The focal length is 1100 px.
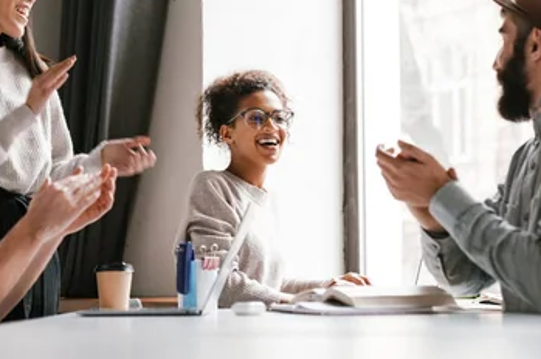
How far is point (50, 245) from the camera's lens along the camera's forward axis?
230 cm

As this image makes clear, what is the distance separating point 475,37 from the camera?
3.77m

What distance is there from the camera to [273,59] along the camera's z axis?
4035mm

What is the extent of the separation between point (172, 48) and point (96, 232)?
2.41 ft

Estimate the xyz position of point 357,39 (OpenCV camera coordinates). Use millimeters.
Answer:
(325, -526, 4147)

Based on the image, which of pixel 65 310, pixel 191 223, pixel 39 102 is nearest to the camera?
pixel 39 102

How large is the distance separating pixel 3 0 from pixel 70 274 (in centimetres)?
160

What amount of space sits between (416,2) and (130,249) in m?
1.40

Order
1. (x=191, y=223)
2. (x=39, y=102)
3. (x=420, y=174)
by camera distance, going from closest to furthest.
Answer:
1. (x=420, y=174)
2. (x=39, y=102)
3. (x=191, y=223)

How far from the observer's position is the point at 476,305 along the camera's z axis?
8.70 feet

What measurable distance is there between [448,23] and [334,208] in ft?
2.61

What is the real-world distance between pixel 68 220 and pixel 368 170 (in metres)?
2.19

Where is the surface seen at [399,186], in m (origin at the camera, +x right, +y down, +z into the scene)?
(0.24, 0.01, 2.07)

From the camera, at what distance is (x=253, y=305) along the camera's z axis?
208cm

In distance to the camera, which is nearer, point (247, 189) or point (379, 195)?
point (247, 189)

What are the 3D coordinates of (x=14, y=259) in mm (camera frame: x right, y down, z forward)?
(-479, 150, 2066)

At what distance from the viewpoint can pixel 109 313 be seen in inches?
81.7

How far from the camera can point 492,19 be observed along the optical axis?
12.2 feet

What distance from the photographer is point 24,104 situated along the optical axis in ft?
8.13

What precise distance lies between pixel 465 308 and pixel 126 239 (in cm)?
211

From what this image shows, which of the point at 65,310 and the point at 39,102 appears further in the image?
the point at 65,310

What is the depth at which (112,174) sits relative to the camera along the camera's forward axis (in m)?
2.13
